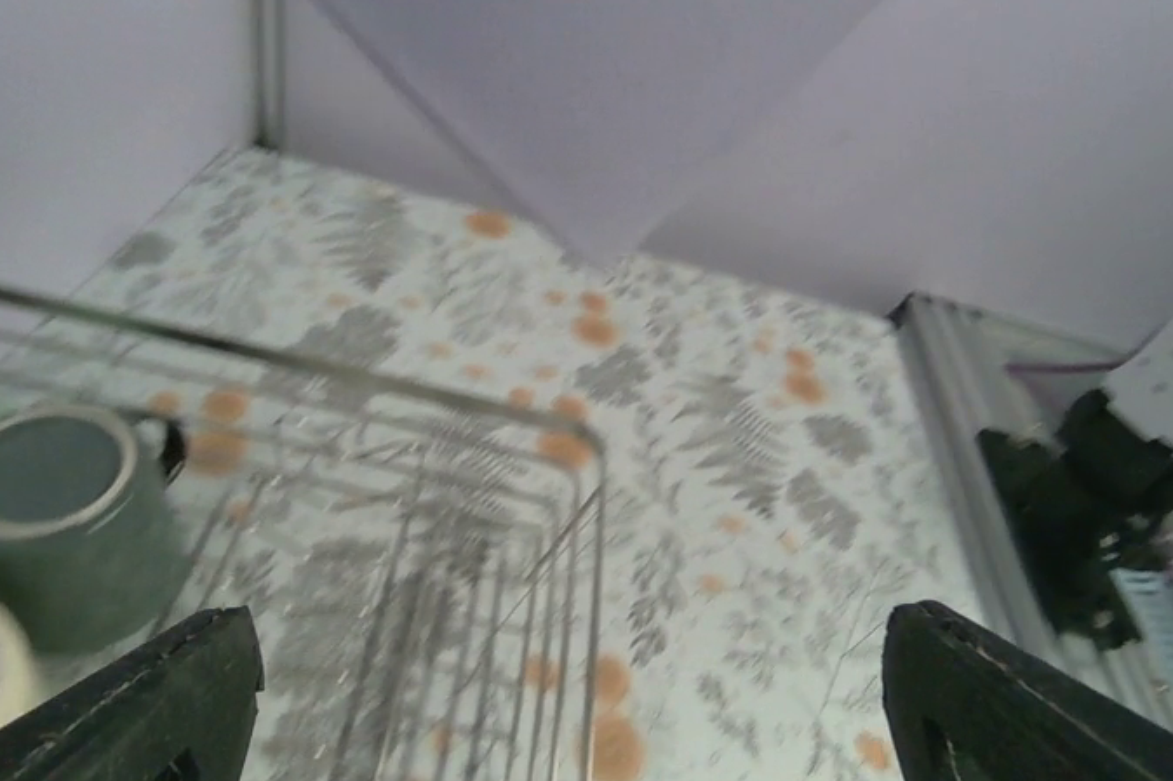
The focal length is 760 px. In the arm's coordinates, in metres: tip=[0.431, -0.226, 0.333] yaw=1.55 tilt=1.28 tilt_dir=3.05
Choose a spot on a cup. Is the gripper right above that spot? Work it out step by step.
Cup: pixel (54, 534)
Spot straight below the gripper: below the picture
Error right in the picture ≈ -0.168 m
Error up in the picture ≈ 0.136 m
Picture right, in the arm's axes = (cos(yaw), sin(yaw)) = (cos(1.55), sin(1.55)) = (0.021, 1.000)
Picture up, in the arm's axes = (-sin(yaw), cos(yaw)) = (-1.000, 0.021)
Move = error right * picture right + error up * picture up = -0.168 * (0.021, 1.000) + 0.136 * (-1.000, 0.021) = (-0.140, -0.165) m
New position = tip + move = (0.431, -0.226) + (-0.140, -0.165) = (0.291, -0.391) m
Distance to move = sqrt((-0.140)^2 + (-0.165)^2) = 0.216 m
Lined up (within 0.02 m)? 0.216 >= 0.02, so no
